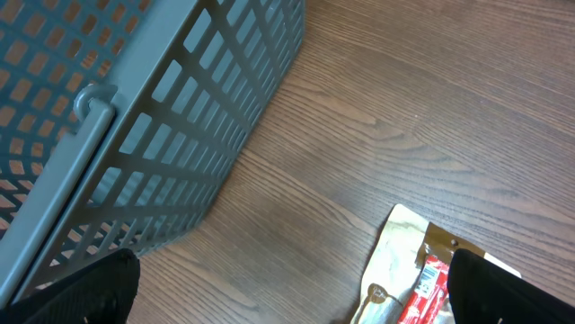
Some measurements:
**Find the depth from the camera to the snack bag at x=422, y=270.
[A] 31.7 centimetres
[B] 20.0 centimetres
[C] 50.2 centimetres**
[A]

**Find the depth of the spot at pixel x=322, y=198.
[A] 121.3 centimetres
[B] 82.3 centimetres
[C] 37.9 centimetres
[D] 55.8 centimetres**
[C]

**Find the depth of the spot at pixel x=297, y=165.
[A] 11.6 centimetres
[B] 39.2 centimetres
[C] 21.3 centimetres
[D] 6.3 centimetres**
[B]

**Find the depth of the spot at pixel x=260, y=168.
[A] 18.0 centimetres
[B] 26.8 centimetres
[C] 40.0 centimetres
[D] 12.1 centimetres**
[C]

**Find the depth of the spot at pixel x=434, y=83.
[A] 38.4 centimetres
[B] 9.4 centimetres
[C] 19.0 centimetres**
[A]

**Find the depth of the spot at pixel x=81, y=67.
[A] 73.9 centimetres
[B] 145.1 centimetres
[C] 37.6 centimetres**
[C]

